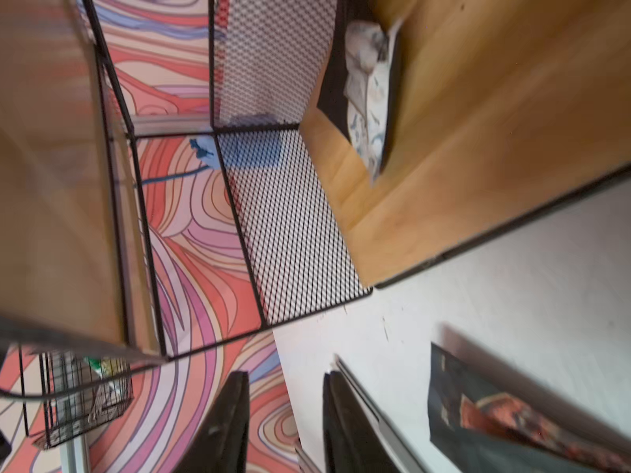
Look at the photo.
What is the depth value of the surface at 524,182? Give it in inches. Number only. 4.2
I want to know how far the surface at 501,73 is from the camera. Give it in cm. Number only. 10.4
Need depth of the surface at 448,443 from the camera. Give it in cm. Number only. 16.7
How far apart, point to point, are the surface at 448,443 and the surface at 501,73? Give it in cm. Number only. 18.3
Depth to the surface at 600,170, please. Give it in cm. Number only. 8.9
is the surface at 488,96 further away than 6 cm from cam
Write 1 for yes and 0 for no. 1
